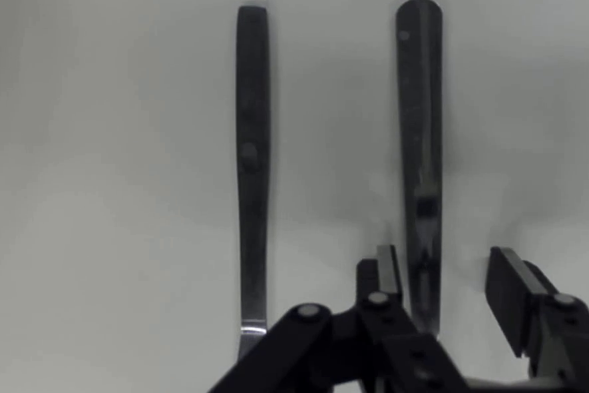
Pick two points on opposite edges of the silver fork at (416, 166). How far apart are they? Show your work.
True size ≈ 1.4 cm
Edges: (401, 166), (442, 166)
Apparent size = 442 − 401 = 41 px
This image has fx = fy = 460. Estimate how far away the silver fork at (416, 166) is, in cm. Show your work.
Depth = focal length × true size ÷ apparent size = 460 × 1.4 ÷ 41 = 15.7 cm
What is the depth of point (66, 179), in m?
0.163
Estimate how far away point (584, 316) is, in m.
0.115
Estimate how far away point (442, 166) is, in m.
0.162
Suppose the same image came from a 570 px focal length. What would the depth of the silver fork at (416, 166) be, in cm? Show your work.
Depth = focal length × true size ÷ apparent size = 570 × 1.4 ÷ 41 = 19.5 cm
